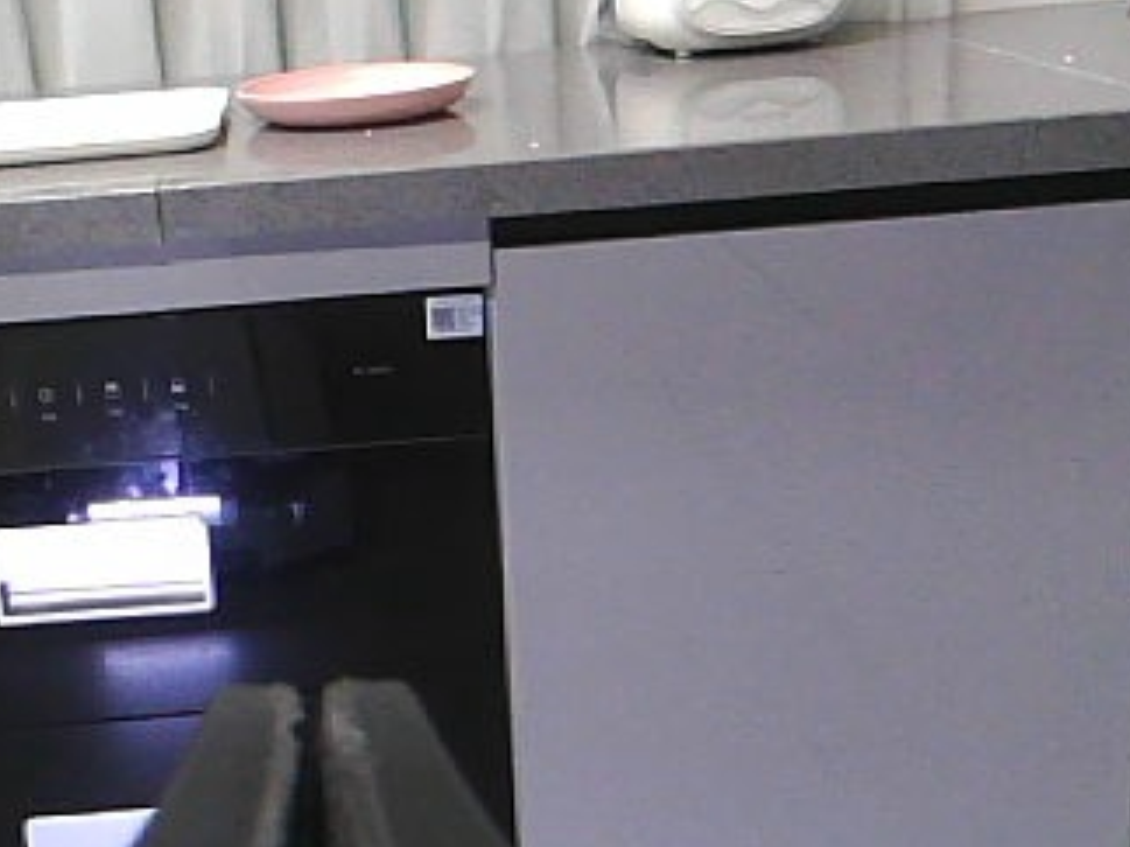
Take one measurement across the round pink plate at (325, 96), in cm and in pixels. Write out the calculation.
Physical span ≈ 18.3 cm
Edge pixels: (239, 101), (466, 89)
Span in the image = √((466 − 239)² + (101 − 89)²) = 227 px
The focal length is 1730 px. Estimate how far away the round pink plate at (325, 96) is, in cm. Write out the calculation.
Depth = focal length × physical span / span in the image = 1730 × 18.3 / 227 = 139.5 cm
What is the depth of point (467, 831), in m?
0.10
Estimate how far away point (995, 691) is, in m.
1.31
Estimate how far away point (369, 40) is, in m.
1.80
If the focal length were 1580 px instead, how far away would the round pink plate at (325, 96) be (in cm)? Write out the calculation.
Depth = focal length × physical span / span in the image = 1580 × 18.3 / 227 = 127.4 cm
